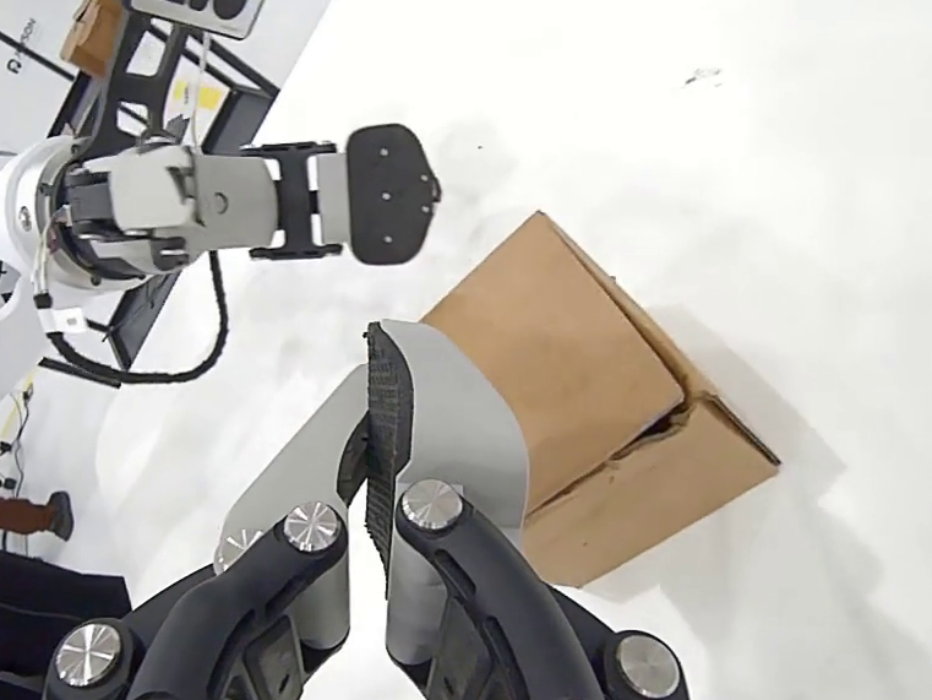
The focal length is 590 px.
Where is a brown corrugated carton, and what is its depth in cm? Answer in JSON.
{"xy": [635, 441], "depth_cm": 15.0}
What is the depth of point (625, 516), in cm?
17.8
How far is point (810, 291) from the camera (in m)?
0.192
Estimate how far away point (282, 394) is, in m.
0.395
